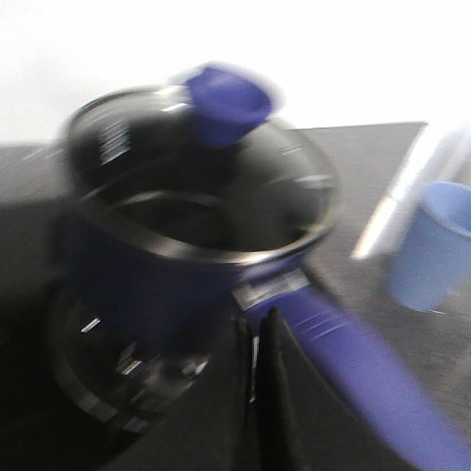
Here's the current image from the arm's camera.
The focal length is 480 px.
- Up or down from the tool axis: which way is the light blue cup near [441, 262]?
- Down.
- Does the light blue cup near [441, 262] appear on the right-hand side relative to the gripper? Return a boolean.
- True
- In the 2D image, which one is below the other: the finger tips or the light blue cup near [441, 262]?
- The finger tips.
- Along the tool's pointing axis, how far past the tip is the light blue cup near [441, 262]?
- Around 28.6 centimeters.
